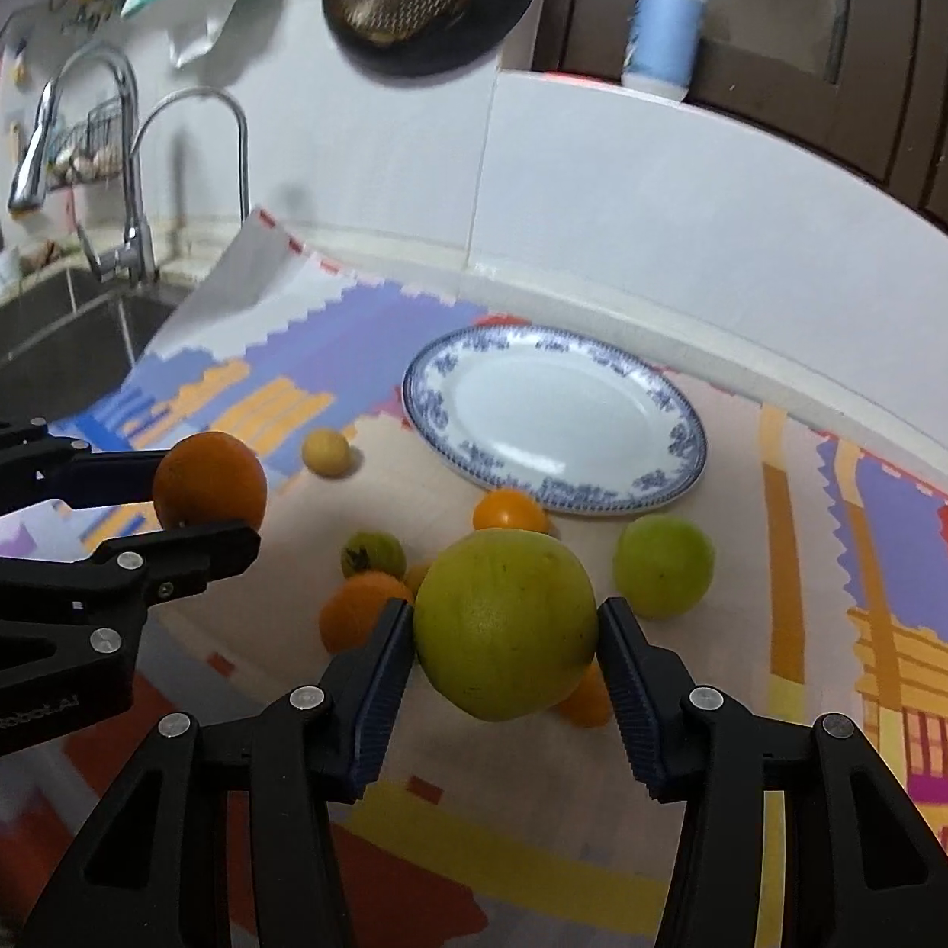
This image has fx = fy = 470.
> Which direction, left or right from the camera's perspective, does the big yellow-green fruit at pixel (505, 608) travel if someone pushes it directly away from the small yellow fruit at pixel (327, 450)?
right
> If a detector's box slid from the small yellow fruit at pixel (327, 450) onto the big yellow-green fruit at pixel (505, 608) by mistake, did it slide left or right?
right
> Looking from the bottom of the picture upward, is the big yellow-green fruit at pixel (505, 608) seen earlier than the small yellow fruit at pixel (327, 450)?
yes
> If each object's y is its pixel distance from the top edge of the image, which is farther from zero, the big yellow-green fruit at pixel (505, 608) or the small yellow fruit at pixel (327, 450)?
the big yellow-green fruit
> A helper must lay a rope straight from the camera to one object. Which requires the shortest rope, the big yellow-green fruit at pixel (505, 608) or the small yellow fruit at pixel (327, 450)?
the big yellow-green fruit
